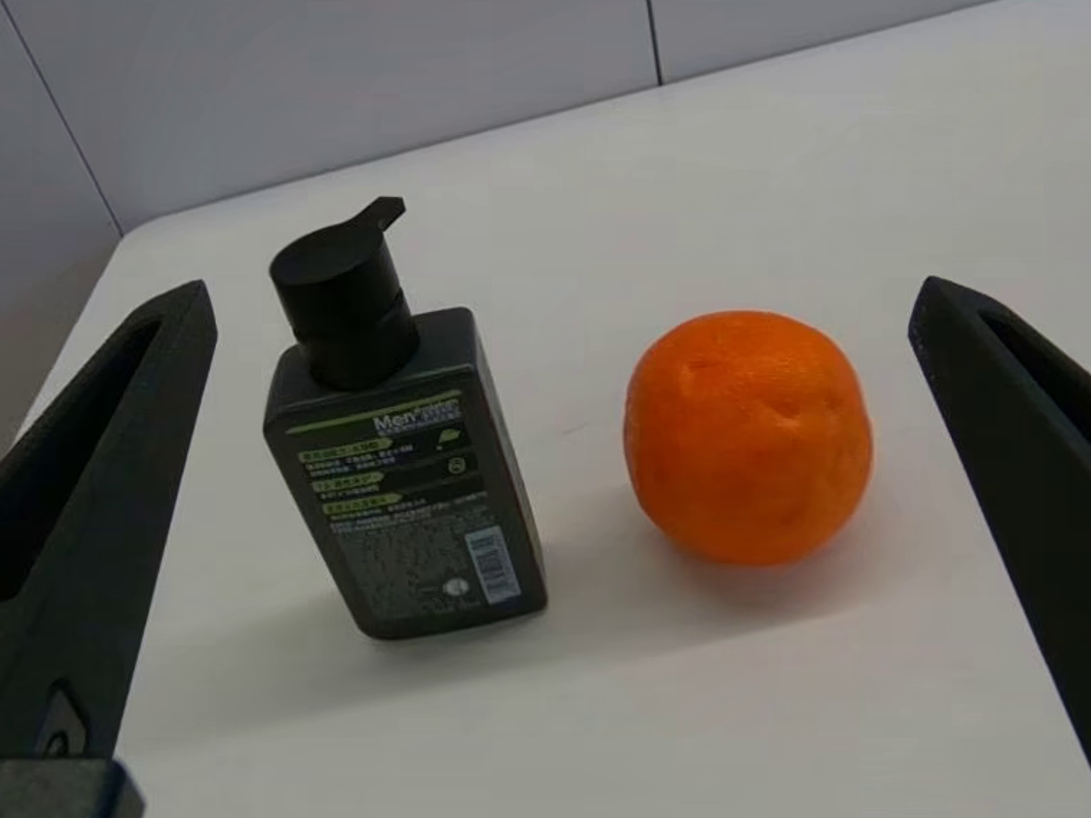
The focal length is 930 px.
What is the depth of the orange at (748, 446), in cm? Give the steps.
Physical span: about 7.6 cm
Edges: (748, 312), (748, 564)
Apparent span = 564 - 312 = 252 px
Depth = focal length * physical span / apparent span = 930 * 7.6 / 252 = 28.0 cm
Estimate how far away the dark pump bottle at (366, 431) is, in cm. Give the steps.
Physical span: about 6.5 cm
Edges: (275, 458), (494, 394)
Apparent span = sqrt((494 - 275)^2 + (458 - 394)^2) = 228 px
Depth = focal length * physical span / apparent span = 930 * 6.5 / 228 = 26.5 cm
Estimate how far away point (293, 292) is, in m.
0.238
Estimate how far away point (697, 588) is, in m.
0.300
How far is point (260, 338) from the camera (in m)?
0.494
